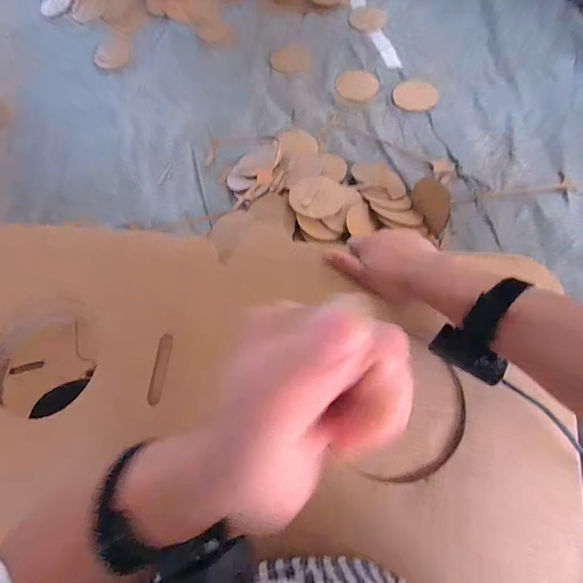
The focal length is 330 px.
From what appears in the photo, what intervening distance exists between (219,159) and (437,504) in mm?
1155

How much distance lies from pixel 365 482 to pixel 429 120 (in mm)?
1279

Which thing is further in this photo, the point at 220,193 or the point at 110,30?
the point at 110,30

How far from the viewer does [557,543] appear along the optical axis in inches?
12.16

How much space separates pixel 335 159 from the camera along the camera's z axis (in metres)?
1.099

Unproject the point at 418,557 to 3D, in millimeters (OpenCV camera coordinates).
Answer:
(124, 260, 318)

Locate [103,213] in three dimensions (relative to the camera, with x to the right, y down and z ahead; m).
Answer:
(-0.647, -0.271, 1.124)

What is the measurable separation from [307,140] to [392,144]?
0.305 metres

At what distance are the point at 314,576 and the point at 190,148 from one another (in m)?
1.278

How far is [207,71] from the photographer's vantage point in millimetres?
1385

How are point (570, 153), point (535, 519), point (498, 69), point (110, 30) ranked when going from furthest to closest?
point (110, 30) > point (498, 69) > point (570, 153) > point (535, 519)

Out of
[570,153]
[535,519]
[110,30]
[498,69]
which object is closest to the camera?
[535,519]

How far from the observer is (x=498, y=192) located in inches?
42.28

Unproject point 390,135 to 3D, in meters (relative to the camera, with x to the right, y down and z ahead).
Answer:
(0.359, -0.564, 1.183)

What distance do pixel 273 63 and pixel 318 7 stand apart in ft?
1.226

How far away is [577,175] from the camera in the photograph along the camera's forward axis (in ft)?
3.513

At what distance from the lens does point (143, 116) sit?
126.3cm

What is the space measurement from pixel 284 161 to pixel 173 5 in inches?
44.95

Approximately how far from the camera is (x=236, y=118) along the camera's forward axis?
126.7 cm

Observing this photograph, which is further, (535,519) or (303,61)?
(303,61)

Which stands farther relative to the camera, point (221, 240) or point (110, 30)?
point (110, 30)

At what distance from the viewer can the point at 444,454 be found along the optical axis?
0.348 m

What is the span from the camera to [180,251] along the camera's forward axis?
3.580 feet
